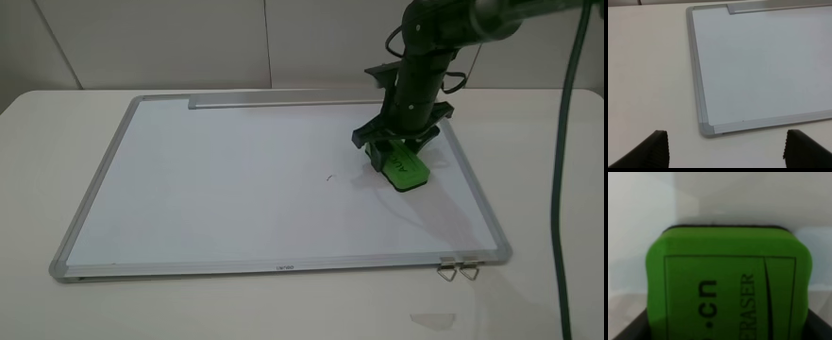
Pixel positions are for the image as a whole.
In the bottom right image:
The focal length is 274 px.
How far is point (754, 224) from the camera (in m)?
0.115
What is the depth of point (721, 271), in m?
0.094
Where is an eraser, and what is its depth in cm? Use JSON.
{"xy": [728, 290], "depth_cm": 9.5}
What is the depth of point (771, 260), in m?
0.093
